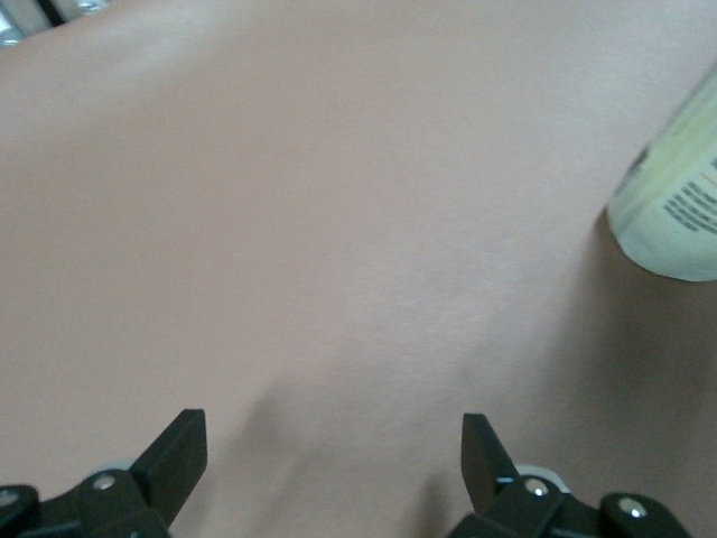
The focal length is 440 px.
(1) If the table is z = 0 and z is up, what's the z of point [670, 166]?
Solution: 0.050 m
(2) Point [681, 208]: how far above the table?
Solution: 0.041 m
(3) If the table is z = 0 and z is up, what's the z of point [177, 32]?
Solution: 0.000 m
